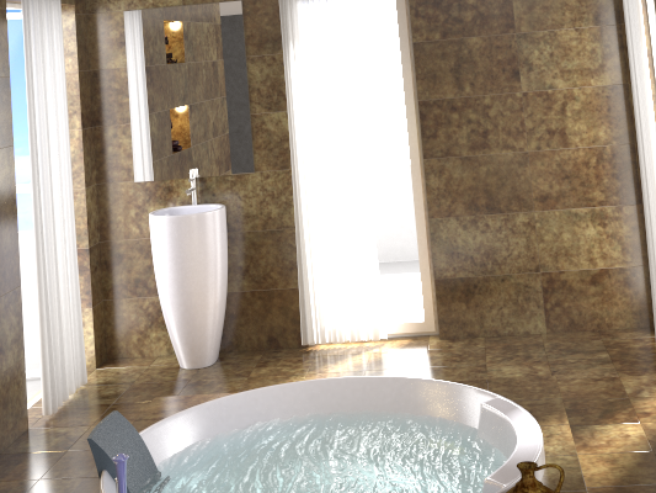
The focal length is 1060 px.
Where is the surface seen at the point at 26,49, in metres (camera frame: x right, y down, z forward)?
(-1.63, -1.03, 5.72)

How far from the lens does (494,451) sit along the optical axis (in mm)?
4806

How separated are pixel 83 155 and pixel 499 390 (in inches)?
114

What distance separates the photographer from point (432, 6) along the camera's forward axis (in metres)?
6.44

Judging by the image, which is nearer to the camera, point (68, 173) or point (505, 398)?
point (505, 398)

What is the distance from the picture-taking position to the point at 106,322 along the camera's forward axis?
7.06 metres

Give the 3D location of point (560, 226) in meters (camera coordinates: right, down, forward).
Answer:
(1.40, -0.12, 6.59)

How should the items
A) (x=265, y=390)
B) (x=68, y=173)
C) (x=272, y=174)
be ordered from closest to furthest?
(x=265, y=390)
(x=68, y=173)
(x=272, y=174)

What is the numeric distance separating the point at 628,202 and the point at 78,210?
333 centimetres

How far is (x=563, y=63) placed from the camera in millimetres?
6404

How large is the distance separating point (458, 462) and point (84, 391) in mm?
2586

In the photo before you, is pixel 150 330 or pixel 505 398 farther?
pixel 150 330

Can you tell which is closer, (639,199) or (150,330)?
(639,199)

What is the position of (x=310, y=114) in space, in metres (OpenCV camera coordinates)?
(-0.11, -0.79, 6.61)

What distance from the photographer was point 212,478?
4.79 meters

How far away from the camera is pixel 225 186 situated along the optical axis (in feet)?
22.3

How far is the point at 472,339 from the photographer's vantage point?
675cm

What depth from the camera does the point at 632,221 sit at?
6529mm

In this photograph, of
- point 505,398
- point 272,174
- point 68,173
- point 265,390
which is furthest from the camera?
point 272,174

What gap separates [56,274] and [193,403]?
1.13m

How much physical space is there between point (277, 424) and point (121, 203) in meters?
2.16

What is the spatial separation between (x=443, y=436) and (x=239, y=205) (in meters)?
2.33

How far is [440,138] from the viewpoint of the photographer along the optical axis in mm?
6582
